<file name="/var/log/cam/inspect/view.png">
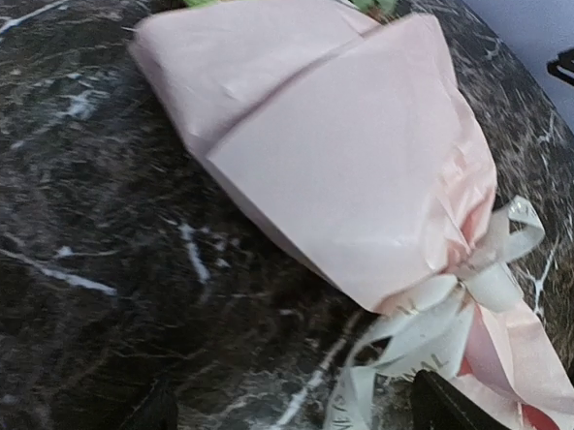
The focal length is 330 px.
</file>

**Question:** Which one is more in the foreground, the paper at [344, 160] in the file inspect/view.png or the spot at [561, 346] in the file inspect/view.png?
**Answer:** the paper at [344, 160] in the file inspect/view.png

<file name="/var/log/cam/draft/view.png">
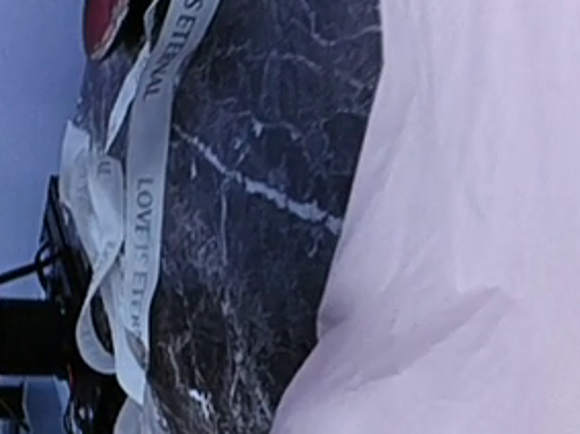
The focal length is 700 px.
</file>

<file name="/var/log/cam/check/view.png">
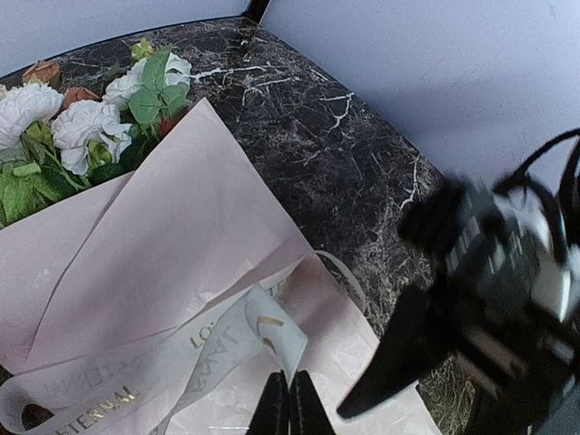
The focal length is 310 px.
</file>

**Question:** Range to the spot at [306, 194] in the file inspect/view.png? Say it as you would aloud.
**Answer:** fourteen centimetres

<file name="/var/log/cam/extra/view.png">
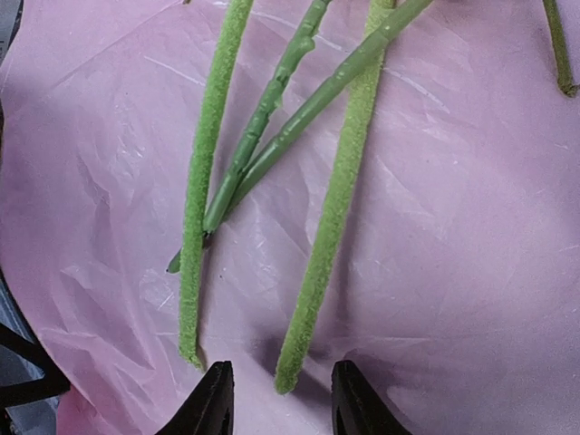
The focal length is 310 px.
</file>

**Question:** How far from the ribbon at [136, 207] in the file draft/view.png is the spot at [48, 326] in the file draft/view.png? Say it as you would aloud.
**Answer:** seventeen centimetres

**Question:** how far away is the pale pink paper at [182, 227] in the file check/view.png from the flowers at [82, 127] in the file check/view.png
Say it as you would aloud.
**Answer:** twelve centimetres

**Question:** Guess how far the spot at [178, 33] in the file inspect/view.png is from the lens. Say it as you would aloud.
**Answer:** fifteen centimetres

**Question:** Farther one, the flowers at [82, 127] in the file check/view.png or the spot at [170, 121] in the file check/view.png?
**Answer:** the spot at [170, 121] in the file check/view.png

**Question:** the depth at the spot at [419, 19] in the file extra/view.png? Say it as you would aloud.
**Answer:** seven centimetres

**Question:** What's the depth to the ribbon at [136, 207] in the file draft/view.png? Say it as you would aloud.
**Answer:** forty-one centimetres

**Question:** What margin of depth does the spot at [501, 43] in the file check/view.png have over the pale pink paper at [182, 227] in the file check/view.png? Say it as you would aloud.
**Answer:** twenty centimetres

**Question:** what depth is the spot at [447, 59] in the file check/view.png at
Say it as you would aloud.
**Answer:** forty-nine centimetres

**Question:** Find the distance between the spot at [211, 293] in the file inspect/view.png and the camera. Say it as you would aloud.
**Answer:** nineteen centimetres

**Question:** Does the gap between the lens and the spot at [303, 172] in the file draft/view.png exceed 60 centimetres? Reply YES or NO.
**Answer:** NO

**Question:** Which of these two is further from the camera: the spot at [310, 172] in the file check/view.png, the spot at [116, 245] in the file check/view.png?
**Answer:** the spot at [310, 172] in the file check/view.png

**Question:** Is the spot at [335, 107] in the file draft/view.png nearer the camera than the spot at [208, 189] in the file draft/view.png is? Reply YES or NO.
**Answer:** YES

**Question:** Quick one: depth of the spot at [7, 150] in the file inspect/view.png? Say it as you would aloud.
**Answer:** eighteen centimetres

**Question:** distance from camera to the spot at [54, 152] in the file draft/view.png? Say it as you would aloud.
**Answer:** sixty-eight centimetres

